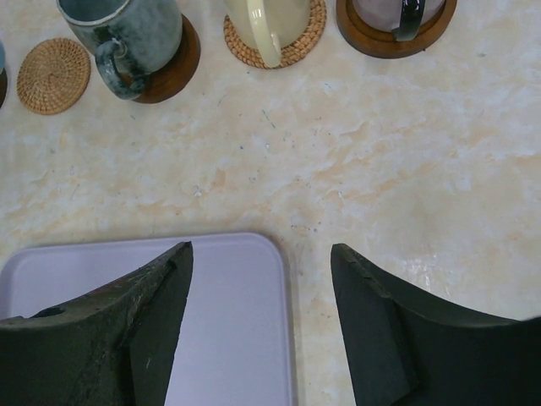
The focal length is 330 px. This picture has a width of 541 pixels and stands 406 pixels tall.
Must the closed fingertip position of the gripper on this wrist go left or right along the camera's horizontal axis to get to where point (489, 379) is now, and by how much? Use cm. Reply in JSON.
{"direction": "right", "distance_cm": 3.8}

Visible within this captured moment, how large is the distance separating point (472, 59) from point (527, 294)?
208 mm

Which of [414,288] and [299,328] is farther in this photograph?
[299,328]

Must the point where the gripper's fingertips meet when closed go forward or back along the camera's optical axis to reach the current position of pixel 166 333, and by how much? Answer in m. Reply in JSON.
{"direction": "back", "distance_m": 0.038}

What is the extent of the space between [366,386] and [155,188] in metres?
0.293

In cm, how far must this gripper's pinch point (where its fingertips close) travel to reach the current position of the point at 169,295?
4.8

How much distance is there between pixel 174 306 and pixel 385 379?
74 millimetres

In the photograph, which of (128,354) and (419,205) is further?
(419,205)

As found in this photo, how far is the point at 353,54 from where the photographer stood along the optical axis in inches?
12.66

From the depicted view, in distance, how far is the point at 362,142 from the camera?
0.306 meters

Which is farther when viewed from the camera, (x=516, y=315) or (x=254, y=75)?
(x=254, y=75)

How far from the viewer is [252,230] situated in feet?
1.026

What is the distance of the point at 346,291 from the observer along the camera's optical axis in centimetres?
12.2

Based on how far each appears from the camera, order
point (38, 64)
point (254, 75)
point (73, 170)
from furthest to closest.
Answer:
point (38, 64) > point (73, 170) > point (254, 75)

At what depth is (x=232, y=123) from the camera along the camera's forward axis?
0.336 m

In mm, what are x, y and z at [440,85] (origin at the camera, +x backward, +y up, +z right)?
(-300, 110, 156)

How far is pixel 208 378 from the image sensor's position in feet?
0.970

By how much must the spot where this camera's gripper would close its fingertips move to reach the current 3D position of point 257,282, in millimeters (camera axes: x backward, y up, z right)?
(-152, -49, -8)

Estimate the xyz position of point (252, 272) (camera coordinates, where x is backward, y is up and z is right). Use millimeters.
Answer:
(-303, -61, -16)

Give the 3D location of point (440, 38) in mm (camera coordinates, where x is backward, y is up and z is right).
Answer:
(-307, 157, 160)

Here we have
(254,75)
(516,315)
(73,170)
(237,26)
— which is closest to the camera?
(516,315)

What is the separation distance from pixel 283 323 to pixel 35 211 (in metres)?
0.302

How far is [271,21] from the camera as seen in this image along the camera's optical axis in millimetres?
284

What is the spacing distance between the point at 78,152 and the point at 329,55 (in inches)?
11.45

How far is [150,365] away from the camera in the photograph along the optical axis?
0.311 feet

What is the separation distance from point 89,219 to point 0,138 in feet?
0.553

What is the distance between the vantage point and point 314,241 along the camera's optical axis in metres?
0.299
